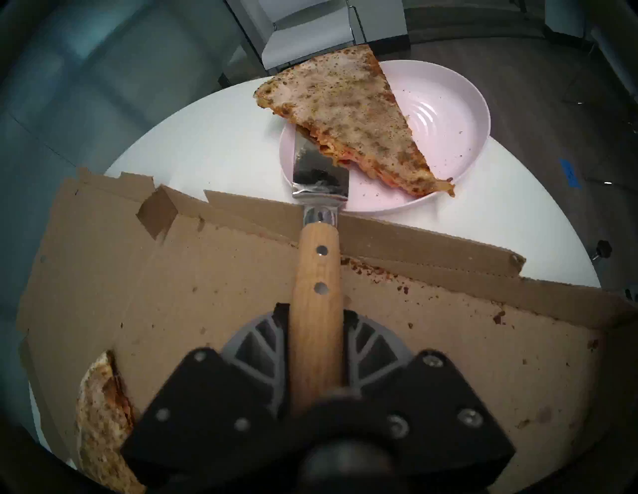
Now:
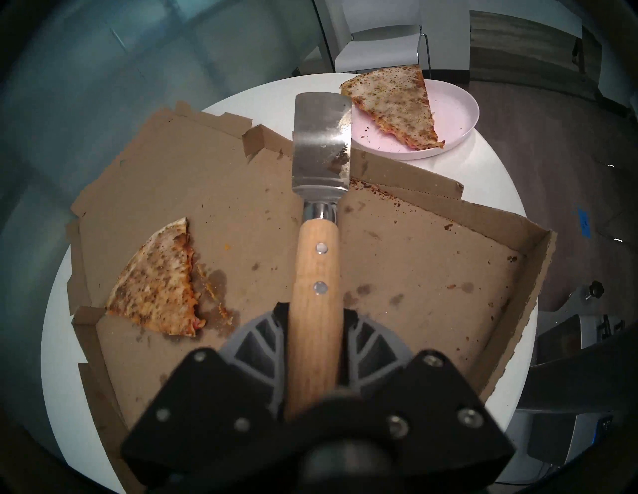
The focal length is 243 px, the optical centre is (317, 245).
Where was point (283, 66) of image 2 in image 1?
[208, 76]
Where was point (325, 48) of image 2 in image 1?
[249, 45]
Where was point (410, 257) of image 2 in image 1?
hidden
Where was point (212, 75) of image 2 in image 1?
[125, 111]
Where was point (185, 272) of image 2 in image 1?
hidden
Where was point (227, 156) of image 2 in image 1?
[134, 240]
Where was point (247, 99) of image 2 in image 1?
[155, 140]
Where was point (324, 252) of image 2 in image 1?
moved
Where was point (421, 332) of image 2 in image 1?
out of view
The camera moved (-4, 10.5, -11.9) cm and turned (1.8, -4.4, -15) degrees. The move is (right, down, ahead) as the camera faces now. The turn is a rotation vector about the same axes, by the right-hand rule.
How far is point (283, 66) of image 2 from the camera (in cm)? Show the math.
Same point in image 1: (208, 76)
Lens distortion: too large to triangulate
Estimated depth ≈ 126.0 cm
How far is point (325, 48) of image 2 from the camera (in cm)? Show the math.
Same point in image 1: (249, 45)
Lens distortion: too large to triangulate
Estimated depth ≈ 162.0 cm
